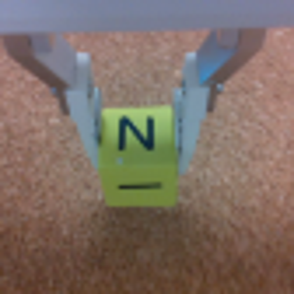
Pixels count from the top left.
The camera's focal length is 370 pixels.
(1) For a two-finger grasp, how wide is the yellow block @ (138, 159) (mm)? Digits only.
Solution: 35
